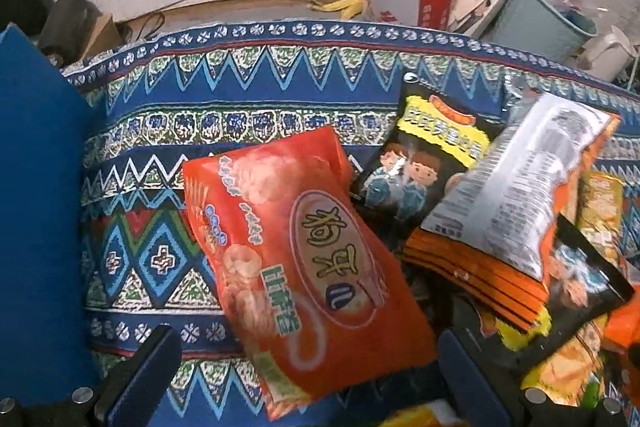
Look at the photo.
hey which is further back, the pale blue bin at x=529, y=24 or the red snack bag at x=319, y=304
The pale blue bin
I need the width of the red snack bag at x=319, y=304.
89 millimetres
